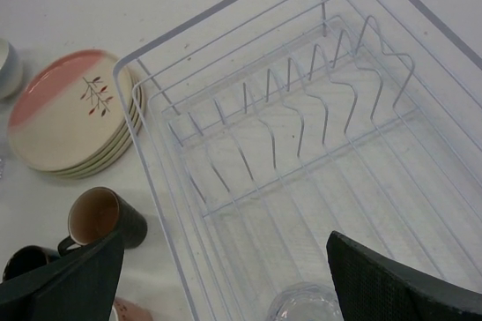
Swiping the brown cup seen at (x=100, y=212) away from the gripper: left or right, from the camera's view?
Left.

Would it be wrong to say the gripper is to the right of the brown cup in the wrist camera image?
No.

